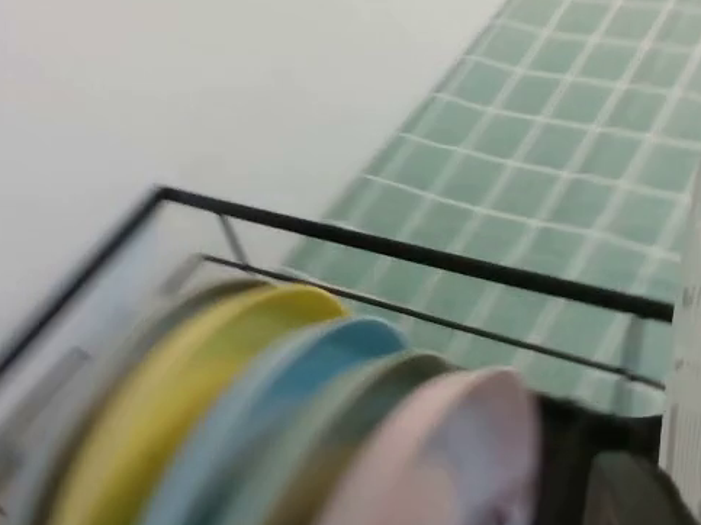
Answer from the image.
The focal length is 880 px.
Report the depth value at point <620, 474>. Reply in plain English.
About 10.4cm from the camera.
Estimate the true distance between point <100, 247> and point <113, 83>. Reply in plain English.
About 9.2cm.
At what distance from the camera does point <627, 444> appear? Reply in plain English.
About 47.0cm from the camera.
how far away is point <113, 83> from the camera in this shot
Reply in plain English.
Its depth is about 49.7cm.
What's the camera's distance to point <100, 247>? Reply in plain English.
It's about 51.1cm away.
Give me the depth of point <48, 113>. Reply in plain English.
Around 46.6cm.
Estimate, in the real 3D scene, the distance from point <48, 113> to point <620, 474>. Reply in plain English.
Estimated: 42.1cm.
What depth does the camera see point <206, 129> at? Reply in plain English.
Close to 56.2cm.
